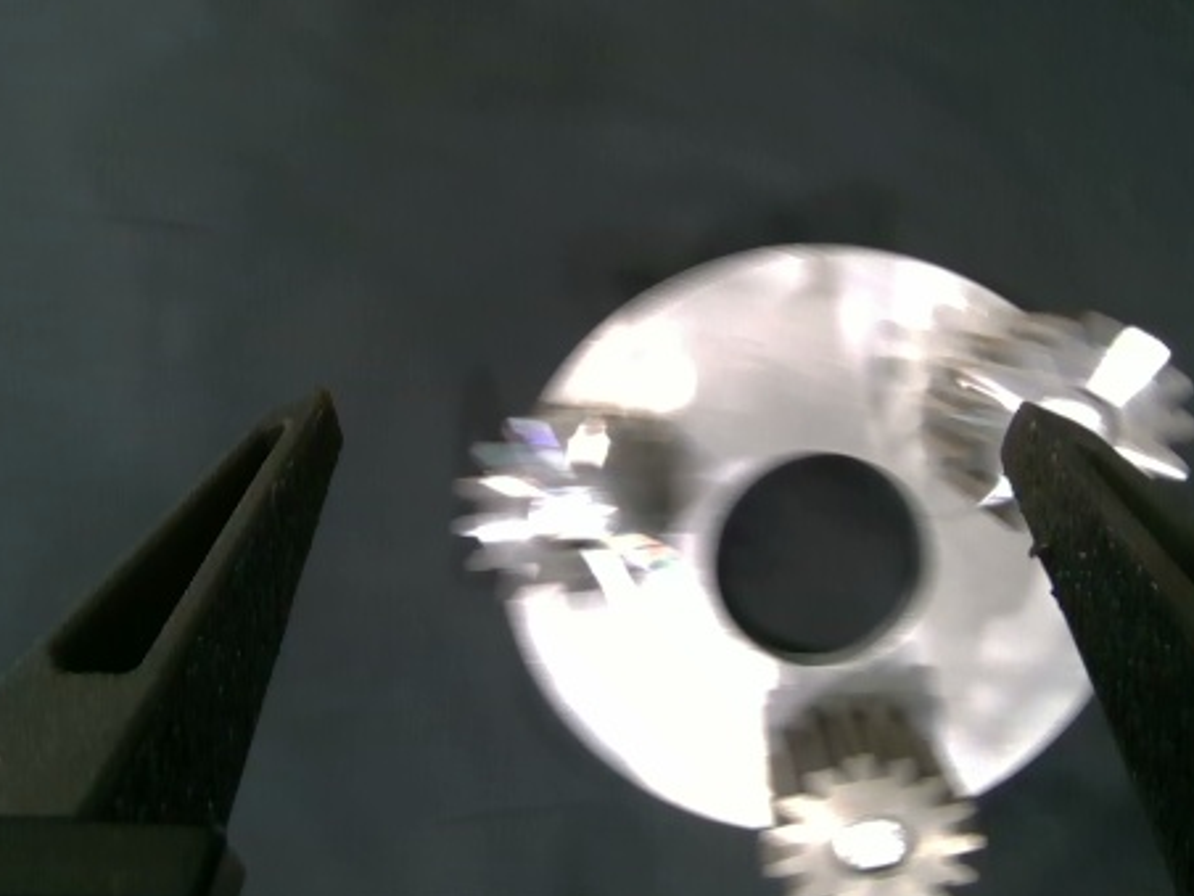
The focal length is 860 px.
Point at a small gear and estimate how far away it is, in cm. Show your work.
Location: (873, 836)
Endpoints: (764, 832), (973, 832)
Apparent size = 973 - 764 = 209 px
True size ≈ 4.3 cm
Depth = focal length · true size / apparent size = 860 · 4.3 / 209 = 17.7 cm
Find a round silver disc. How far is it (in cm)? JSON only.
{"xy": [772, 350], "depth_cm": 18.7}
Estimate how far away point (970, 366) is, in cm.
18.3
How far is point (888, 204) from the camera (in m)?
0.187
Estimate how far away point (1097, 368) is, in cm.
17.1
